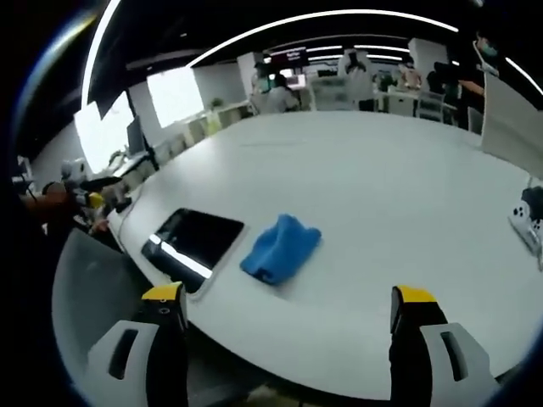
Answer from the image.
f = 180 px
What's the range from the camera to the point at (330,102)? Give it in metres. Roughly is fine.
1.7m
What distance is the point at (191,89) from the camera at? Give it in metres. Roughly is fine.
3.3m
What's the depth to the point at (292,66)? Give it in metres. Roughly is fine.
2.3m
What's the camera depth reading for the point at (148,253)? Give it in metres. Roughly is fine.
0.3m
